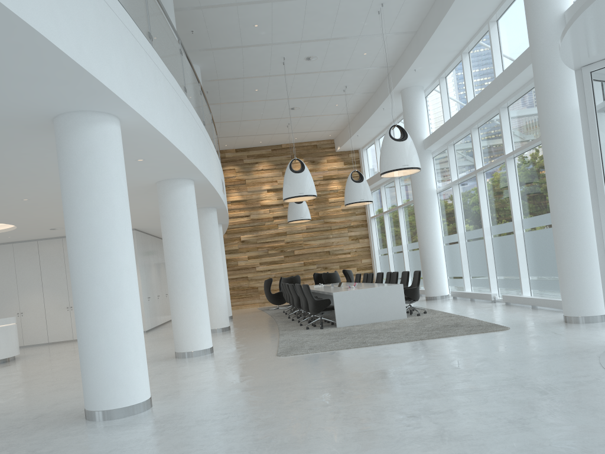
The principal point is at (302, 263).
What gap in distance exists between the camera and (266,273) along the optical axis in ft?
72.0

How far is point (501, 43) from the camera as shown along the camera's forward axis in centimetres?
1107

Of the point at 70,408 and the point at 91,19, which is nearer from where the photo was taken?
the point at 91,19

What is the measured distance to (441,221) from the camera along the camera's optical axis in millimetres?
15811

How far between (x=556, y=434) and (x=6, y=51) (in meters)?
4.68

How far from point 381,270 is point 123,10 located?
17550mm

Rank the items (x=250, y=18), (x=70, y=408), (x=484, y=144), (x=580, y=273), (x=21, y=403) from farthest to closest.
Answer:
1. (x=484, y=144)
2. (x=250, y=18)
3. (x=580, y=273)
4. (x=21, y=403)
5. (x=70, y=408)

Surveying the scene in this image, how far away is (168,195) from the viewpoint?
9059 mm

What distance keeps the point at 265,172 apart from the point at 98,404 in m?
17.7

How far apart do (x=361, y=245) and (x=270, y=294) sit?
545cm

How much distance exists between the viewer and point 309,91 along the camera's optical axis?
16033 millimetres

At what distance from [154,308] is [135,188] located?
8064 mm

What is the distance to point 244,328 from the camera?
13.0 meters

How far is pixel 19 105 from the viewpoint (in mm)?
4925

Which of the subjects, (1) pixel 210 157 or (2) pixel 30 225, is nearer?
(1) pixel 210 157

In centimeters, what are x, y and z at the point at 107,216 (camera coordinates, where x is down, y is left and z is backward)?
(-48, 197, -530)

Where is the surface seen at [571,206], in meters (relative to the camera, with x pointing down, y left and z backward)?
(-0.84, -3.97, -7.72)

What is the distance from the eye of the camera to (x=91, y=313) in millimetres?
5218

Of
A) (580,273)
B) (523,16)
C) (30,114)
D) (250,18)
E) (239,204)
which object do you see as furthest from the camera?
(239,204)

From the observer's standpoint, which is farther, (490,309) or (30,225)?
(30,225)

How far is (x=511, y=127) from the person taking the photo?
1107 cm

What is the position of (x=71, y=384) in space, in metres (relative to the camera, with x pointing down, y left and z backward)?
(1.77, 3.37, -7.65)

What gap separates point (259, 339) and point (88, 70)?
6894 mm
